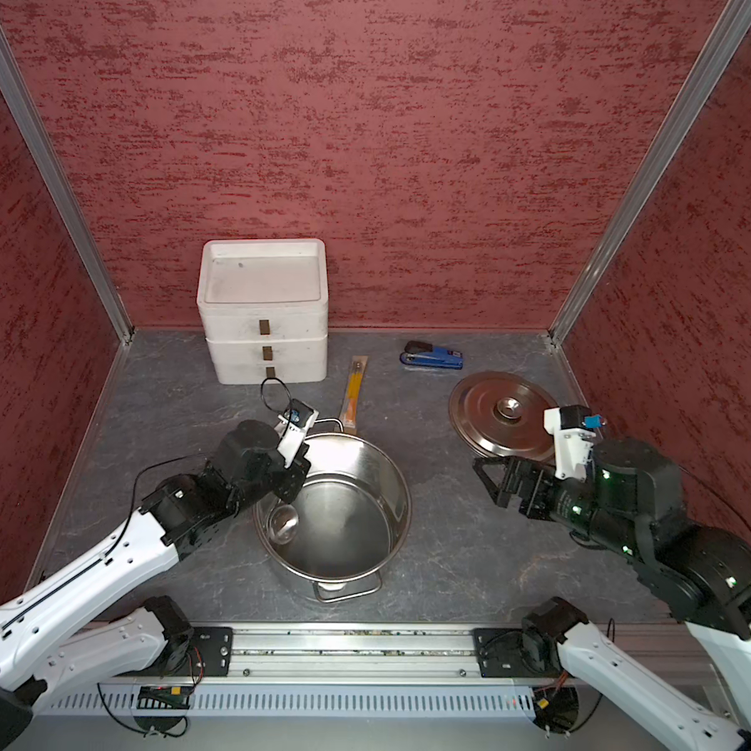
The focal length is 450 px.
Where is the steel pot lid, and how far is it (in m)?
(502, 413), 1.039 m
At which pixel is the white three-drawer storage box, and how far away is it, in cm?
(263, 305), 93.1 cm
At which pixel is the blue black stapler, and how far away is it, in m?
(422, 354), 1.163 m
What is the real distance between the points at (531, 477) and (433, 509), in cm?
40.5
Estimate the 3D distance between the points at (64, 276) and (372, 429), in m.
0.76
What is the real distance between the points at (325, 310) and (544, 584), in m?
0.67
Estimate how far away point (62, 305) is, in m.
0.98
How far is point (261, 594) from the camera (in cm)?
81.6
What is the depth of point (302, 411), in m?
0.62
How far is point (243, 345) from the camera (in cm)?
100.3
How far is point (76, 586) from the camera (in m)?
0.44
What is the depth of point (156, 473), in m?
0.97
